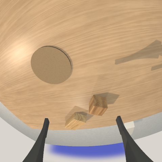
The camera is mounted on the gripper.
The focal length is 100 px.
[request] camera to pixel <116, 95> distance pls
In mm, please. Tell me briefly.
[reply] Depth: 253 millimeters.
[request] camera to pixel <2, 101> distance pls
In mm, please. Tell me briefly.
[reply] Depth: 342 millimeters.
[request] camera to the coaster at <51, 64> distance pls
In mm, please. Tell me briefly.
[reply] Depth: 203 millimeters.
